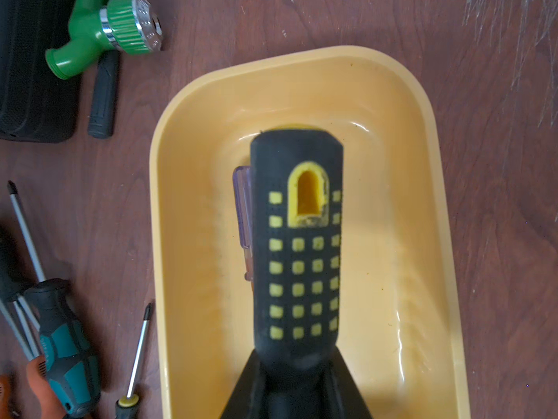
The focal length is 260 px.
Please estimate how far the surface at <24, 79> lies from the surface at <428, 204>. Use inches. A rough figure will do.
Around 12 in, point to point.
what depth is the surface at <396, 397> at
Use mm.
I'd estimate 180 mm.
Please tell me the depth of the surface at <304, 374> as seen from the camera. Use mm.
Depth: 71 mm.
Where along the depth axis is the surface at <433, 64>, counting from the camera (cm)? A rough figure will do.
Around 19 cm.
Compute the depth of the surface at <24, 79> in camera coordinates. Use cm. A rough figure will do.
Looks like 22 cm.
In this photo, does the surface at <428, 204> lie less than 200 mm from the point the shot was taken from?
yes
